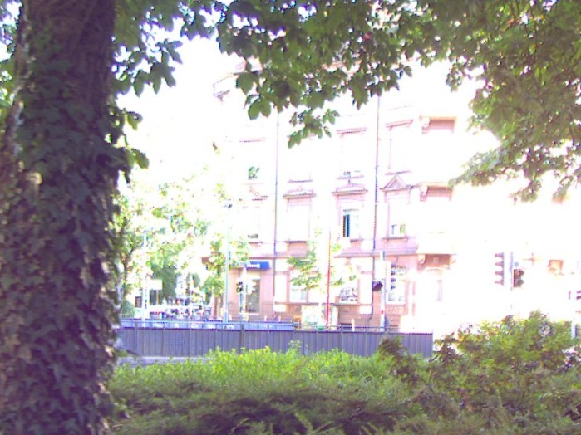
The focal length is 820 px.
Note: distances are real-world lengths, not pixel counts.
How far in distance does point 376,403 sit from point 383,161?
43582 millimetres

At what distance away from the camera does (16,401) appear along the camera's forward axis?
11.8 ft

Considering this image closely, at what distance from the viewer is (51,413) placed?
3767 millimetres

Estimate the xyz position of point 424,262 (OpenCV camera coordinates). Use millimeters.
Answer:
(7467, 2564, 48233)

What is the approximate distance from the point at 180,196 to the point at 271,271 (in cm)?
1631

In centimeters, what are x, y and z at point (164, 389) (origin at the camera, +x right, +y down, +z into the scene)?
(-104, 136, 658)

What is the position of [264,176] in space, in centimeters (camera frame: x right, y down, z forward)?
(-180, -246, 5310)

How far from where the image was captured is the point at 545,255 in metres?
50.3

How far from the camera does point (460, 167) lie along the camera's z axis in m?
13.6

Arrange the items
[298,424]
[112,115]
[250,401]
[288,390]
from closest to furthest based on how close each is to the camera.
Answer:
[112,115]
[298,424]
[250,401]
[288,390]

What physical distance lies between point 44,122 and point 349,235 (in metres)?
46.8

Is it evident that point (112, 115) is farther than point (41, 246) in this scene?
Yes

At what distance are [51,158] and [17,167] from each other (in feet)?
0.53

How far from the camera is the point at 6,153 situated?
3813mm

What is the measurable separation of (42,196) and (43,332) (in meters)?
0.62

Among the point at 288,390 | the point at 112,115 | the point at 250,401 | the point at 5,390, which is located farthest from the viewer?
the point at 288,390

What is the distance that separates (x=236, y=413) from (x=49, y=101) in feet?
8.75

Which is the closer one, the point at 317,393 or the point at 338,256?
the point at 317,393

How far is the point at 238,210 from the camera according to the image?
2101 inches

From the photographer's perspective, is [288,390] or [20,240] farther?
[288,390]

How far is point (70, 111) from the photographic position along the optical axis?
13.0 ft

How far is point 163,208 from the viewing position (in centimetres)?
3701

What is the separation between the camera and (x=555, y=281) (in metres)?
50.7
